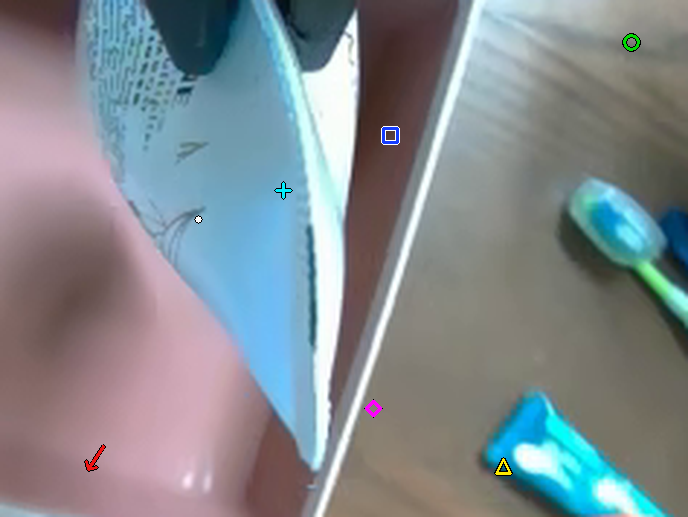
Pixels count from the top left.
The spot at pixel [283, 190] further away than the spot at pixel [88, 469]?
no
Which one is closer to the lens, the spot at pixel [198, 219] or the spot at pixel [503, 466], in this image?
spot at pixel [198, 219]
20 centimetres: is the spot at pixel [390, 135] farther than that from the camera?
yes
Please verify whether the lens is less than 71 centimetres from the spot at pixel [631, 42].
yes
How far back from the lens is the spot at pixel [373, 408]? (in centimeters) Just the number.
37.5
